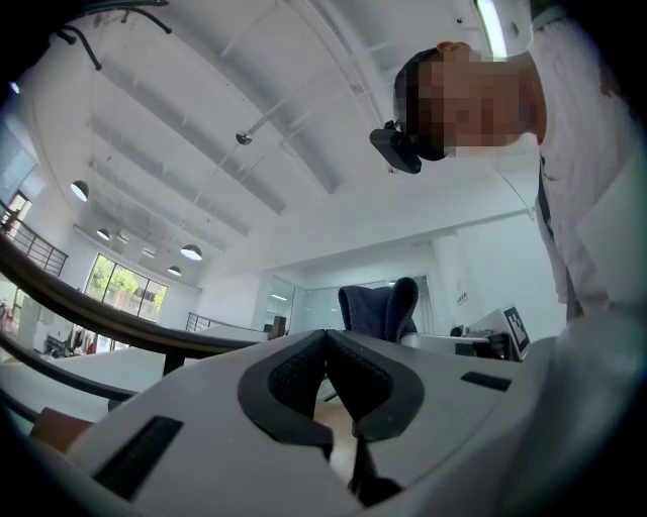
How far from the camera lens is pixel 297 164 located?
2661mm

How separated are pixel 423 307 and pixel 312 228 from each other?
11.528ft

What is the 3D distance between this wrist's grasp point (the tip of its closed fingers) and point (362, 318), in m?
0.026

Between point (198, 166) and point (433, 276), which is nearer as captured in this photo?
point (198, 166)

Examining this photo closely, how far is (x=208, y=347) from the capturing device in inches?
15.08

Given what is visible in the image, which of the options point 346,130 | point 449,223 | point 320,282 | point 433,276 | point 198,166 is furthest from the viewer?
point 320,282

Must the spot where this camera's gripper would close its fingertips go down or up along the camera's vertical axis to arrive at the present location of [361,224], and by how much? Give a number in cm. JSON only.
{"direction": "up", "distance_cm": 62.8}

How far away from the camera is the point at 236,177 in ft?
9.578

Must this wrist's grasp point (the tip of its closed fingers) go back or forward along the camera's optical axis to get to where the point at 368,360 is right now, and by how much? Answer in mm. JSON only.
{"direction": "back", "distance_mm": 46}

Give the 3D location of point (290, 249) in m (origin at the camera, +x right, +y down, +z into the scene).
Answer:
(-0.722, -0.186, 3.217)

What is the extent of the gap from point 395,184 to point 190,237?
6352 millimetres

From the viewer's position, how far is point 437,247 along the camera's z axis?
3.269 metres

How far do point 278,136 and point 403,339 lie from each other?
309.2cm

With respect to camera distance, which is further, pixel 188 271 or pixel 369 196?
pixel 188 271

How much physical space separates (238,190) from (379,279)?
4399mm

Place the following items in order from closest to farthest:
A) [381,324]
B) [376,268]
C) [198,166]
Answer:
[381,324] < [198,166] < [376,268]

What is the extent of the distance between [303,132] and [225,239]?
14.241 feet

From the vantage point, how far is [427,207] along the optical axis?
1.983m

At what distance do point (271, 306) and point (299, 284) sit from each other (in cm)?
123.8

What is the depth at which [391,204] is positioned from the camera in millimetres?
2351

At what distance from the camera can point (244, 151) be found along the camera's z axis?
2.553 metres

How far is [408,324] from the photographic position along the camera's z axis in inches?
5.11

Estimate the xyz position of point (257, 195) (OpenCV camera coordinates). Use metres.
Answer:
(-1.643, -1.554, 3.418)

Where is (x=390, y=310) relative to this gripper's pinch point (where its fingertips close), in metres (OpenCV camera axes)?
(0.050, -0.008, 0.014)

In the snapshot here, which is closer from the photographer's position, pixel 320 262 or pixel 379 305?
pixel 379 305

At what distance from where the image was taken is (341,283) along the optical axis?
15.192 ft

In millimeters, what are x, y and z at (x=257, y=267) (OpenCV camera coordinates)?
(-1693, 214, 3673)
